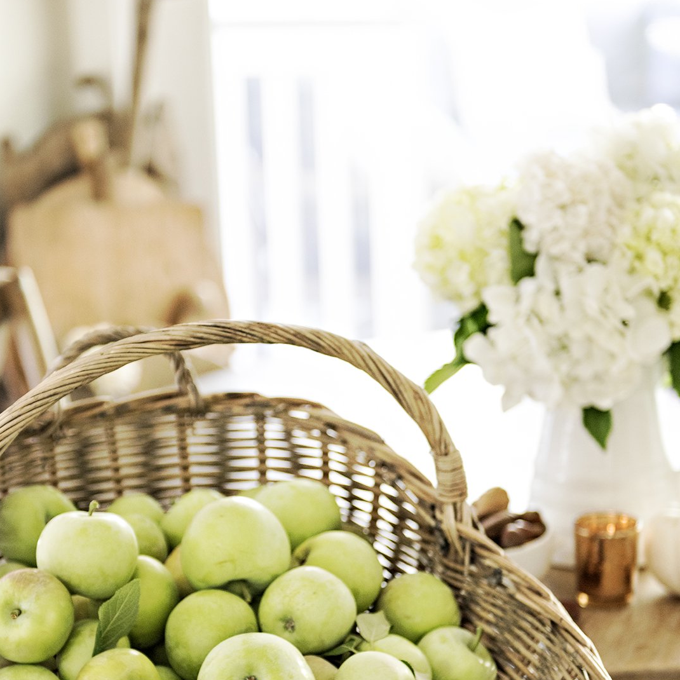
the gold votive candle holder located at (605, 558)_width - 4.8 centimetres
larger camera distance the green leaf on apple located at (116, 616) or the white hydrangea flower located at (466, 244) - the white hydrangea flower
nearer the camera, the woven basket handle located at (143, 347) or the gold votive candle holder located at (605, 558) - the woven basket handle
